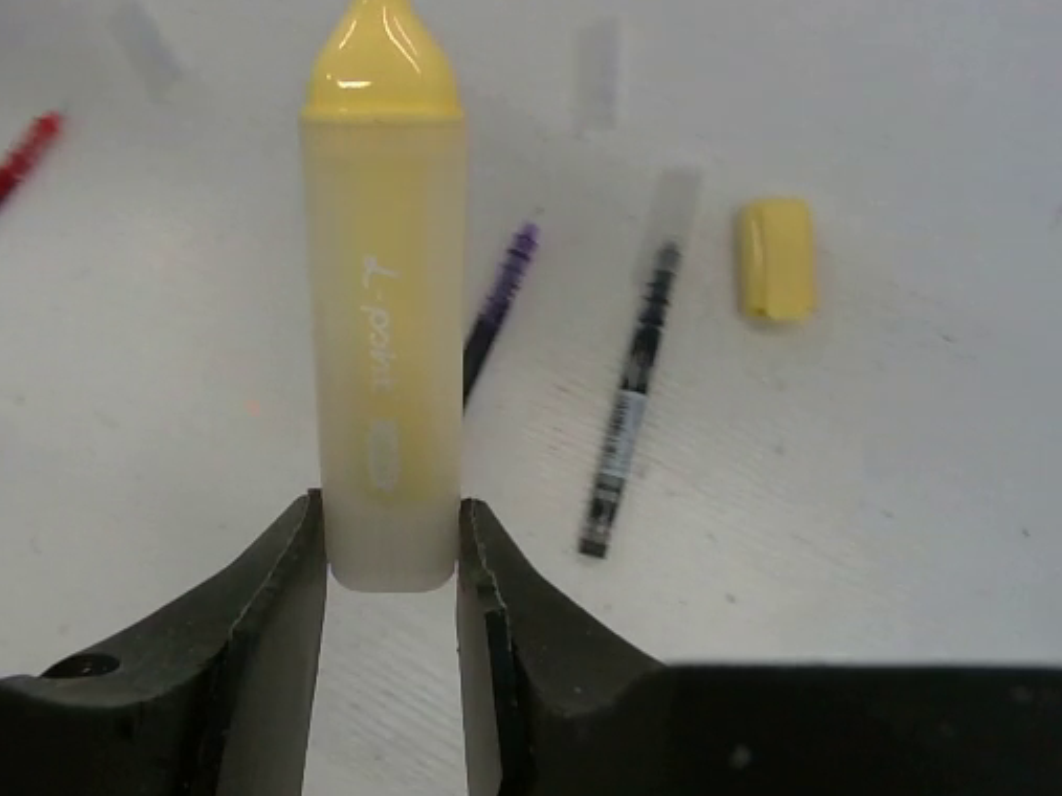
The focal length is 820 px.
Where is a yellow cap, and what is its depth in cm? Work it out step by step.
Location: (778, 285)
Edges: (773, 199), (780, 320)
Size in the image = √((780 - 773)² + (320 - 199)²) = 121 px
Real size ≈ 4.2 cm
Distance = focal length · real size / size in the image = 820 · 4.2 / 121 = 28.5 cm
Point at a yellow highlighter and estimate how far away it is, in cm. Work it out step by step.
Location: (382, 118)
Edges: (308, 252), (461, 252)
Size in the image = 461 - 308 = 153 px
Real size ≈ 2.2 cm
Distance = focal length · real size / size in the image = 820 · 2.2 / 153 = 11.8 cm
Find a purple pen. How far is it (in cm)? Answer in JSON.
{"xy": [522, 248], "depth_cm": 29.7}
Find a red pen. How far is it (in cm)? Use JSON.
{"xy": [19, 160], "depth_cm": 32.7}
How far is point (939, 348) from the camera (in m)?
0.279
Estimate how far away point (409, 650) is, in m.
0.287
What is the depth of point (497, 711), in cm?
7.0
